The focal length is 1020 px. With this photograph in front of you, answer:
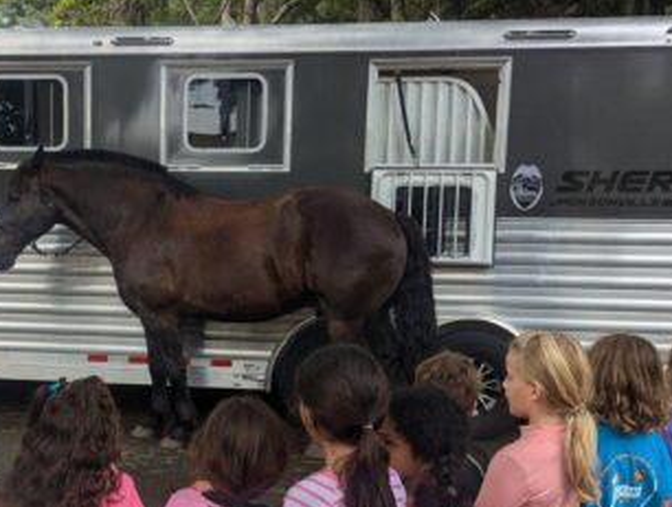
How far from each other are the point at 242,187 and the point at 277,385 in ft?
4.79

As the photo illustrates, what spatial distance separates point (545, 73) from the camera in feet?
23.9

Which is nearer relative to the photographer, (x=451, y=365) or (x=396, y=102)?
(x=451, y=365)

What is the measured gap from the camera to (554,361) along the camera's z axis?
2954 mm

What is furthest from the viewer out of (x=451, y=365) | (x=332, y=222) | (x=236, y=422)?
(x=332, y=222)

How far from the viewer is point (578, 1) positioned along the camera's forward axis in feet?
41.6

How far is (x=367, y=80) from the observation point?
7.28 m

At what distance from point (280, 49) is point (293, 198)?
108cm

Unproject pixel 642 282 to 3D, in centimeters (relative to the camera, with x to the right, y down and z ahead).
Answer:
(203, 21, 723)

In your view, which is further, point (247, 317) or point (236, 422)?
point (247, 317)

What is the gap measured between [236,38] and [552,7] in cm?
560

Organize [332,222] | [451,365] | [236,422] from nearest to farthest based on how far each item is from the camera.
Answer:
[236,422], [451,365], [332,222]

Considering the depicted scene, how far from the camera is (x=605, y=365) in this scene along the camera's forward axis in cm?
320

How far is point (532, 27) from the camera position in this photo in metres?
7.26

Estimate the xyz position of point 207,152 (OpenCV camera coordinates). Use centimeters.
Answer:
(-94, -74, 750)

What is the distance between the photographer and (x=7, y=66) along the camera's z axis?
738 cm

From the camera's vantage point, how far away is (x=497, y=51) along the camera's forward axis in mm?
7263

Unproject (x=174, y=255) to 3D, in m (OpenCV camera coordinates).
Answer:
(-1.12, 0.01, 7.07)

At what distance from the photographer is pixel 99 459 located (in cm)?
249

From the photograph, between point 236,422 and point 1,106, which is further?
point 1,106

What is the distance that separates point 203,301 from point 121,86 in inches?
66.7

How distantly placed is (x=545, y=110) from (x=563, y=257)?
3.28 feet

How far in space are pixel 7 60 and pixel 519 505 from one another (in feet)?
18.9
